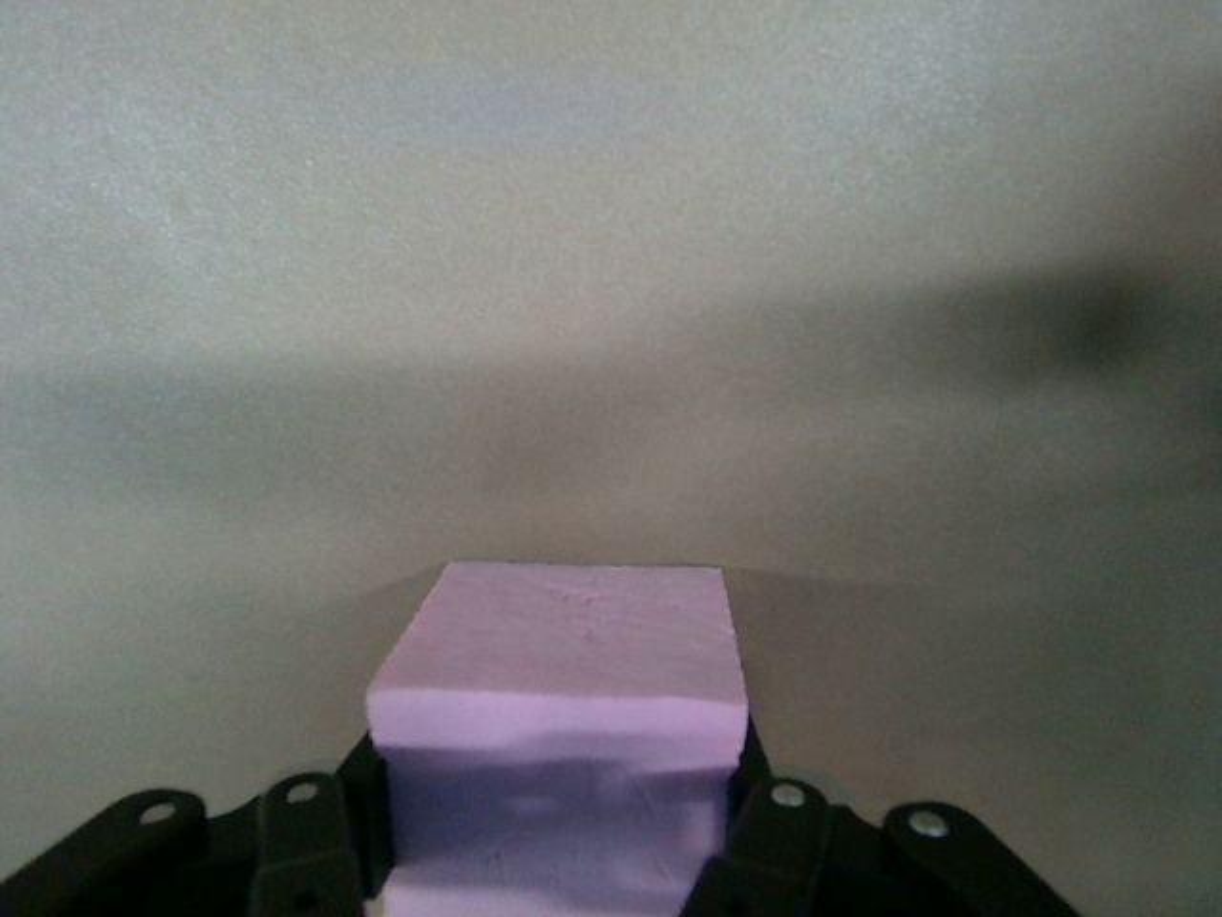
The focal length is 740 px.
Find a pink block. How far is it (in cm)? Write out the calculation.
Location: (558, 707)
Edge pixels: (373, 739), (741, 739)
Span in the image = 741 - 373 = 368 px
Actual span: about 6.1 cm
Depth = focal length * actual span / span in the image = 740 * 6.1 / 368 = 12.3 cm
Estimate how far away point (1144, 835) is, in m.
0.19
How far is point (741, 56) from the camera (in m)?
0.14
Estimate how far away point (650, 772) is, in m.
0.12
